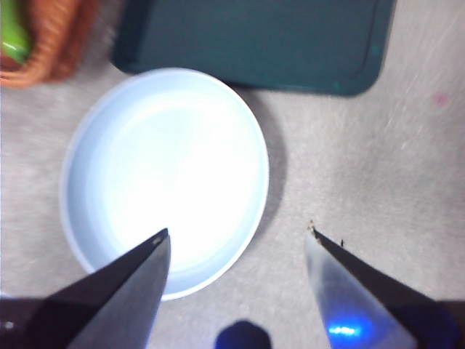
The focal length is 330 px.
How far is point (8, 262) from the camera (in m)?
0.351
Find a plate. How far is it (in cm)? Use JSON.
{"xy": [163, 174], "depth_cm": 31.0}
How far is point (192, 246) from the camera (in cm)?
29.0
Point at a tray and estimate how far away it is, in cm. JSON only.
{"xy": [255, 40], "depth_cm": 30.2}
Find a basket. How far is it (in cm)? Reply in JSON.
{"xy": [51, 37], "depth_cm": 29.2}
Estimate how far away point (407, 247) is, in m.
0.241
